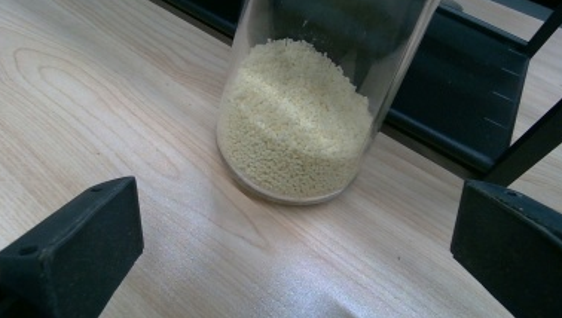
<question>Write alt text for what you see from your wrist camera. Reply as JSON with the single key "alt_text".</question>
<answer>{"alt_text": "A clear container partly filled with small grains stands on a wood-grain surface between two gripper fingers, with a black frame behind it."}</answer>
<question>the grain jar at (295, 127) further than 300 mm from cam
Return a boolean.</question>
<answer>false</answer>
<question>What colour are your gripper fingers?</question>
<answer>Black or dark grey</answer>
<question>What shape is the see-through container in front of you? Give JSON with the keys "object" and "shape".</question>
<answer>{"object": "see-through container", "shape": "cylindrical"}</answer>
